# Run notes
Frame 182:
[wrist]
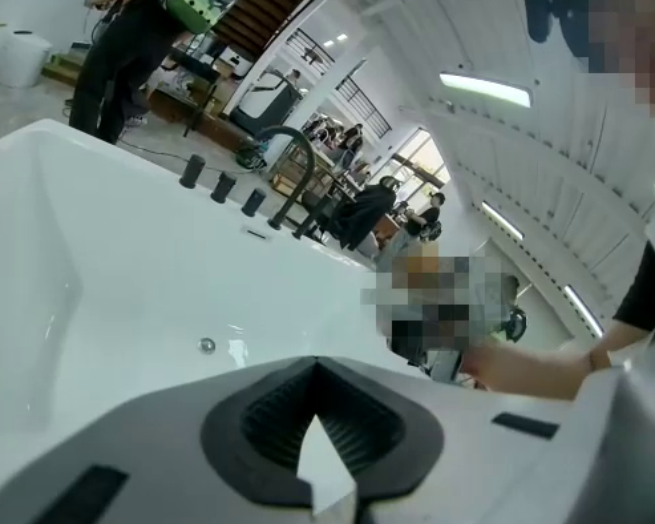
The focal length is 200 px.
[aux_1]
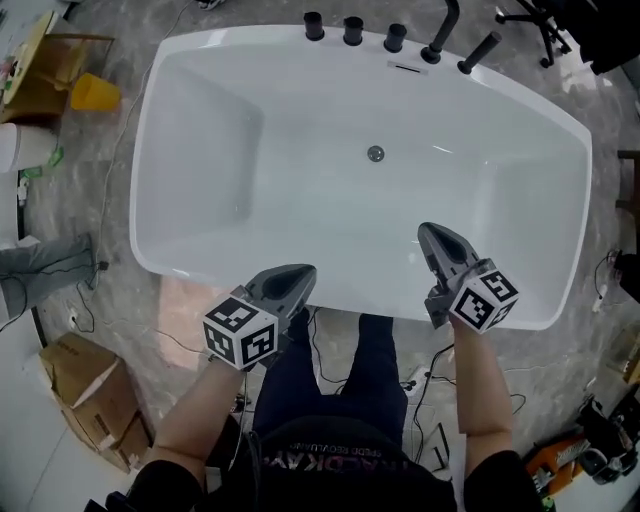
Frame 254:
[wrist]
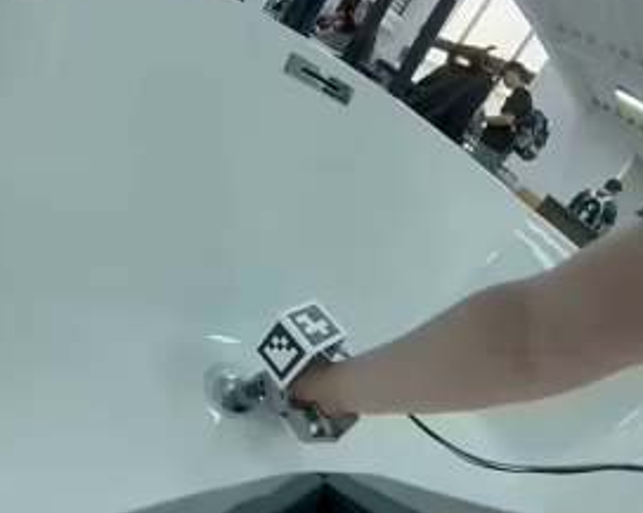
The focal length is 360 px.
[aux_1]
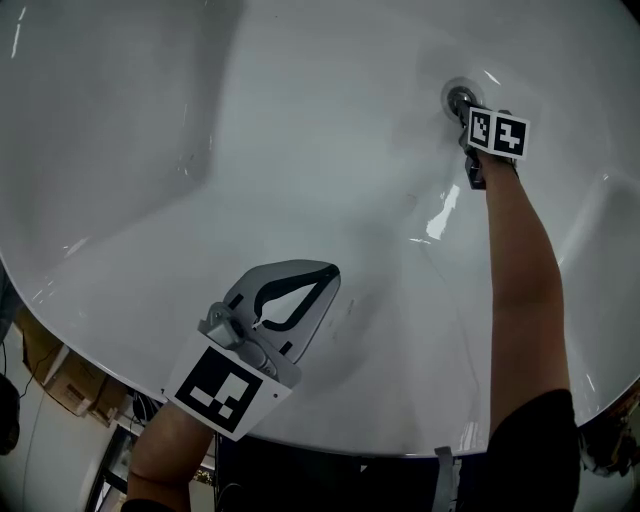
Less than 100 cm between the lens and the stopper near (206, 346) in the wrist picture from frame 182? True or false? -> true
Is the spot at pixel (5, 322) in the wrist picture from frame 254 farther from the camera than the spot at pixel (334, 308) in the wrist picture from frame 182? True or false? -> false
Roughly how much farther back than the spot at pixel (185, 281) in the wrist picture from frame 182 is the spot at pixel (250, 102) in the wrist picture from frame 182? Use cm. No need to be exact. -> 181 cm
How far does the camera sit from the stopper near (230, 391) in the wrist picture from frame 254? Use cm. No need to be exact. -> 52 cm
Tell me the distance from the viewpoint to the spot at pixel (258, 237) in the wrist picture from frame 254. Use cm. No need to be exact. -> 54 cm
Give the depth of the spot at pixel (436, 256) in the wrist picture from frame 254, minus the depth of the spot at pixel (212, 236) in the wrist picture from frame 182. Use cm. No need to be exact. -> 26 cm
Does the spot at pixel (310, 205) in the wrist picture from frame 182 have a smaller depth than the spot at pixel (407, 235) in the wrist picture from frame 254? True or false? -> false
